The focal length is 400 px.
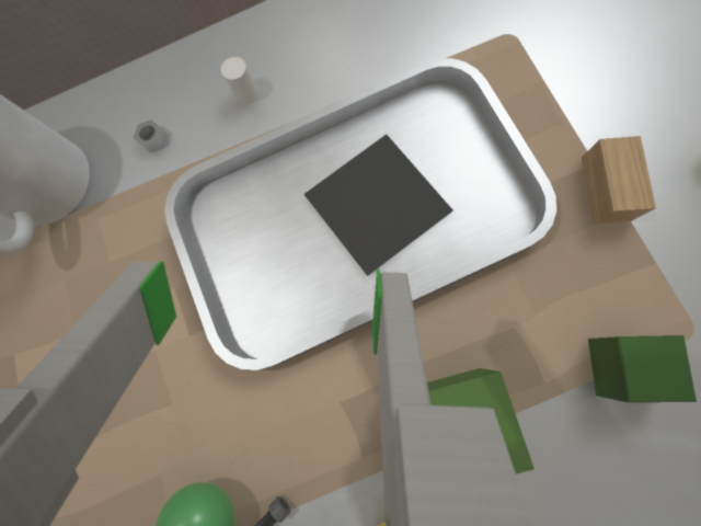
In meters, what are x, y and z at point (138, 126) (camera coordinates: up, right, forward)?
(0.102, -0.159, 0.303)

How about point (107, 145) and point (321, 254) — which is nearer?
point (321, 254)

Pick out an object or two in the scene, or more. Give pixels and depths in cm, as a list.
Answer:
- bolt (275, 513): 23.6 cm
- cube (642, 368): 21.7 cm
- block (618, 180): 25.0 cm
- tray (295, 259): 27.8 cm
- cap (240, 80): 28.7 cm
- nut (147, 130): 30.8 cm

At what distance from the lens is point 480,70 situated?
30.1cm

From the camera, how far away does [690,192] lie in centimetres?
27.1

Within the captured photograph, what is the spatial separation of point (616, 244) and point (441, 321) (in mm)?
126

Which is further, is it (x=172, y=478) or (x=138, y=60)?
(x=138, y=60)

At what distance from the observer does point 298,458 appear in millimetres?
253

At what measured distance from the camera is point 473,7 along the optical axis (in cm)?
31.5

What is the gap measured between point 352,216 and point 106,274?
0.181 metres

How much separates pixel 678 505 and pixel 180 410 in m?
0.306

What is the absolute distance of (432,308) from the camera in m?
0.267

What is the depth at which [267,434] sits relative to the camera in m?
0.258

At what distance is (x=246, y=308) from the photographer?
0.273m

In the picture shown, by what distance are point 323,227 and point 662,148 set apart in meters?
0.240

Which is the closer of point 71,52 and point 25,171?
point 25,171

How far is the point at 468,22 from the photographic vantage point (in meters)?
0.312

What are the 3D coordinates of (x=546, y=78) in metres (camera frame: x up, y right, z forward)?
(0.136, 0.144, 0.297)
